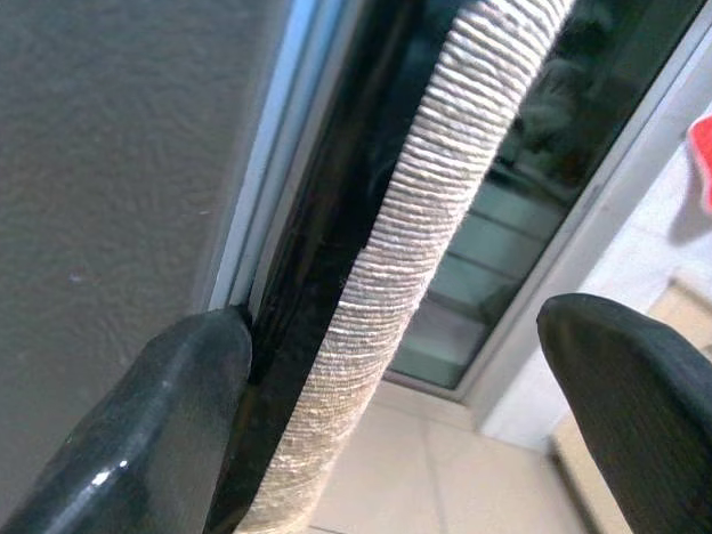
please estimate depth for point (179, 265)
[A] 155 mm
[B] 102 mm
B

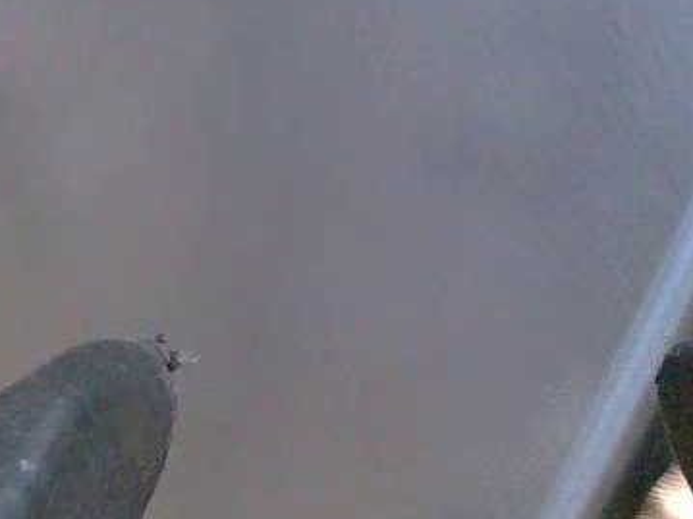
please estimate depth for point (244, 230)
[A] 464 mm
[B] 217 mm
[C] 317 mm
B

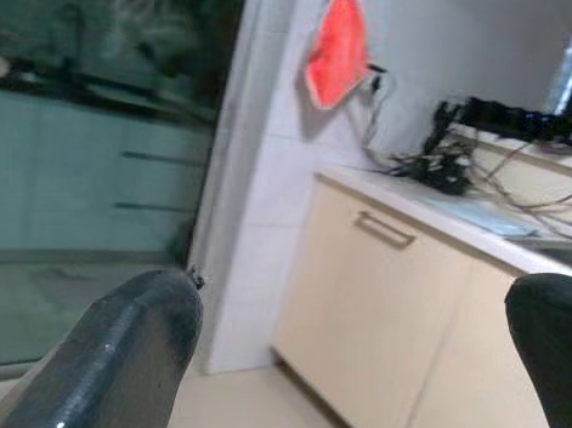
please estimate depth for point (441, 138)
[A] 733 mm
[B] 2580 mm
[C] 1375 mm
C

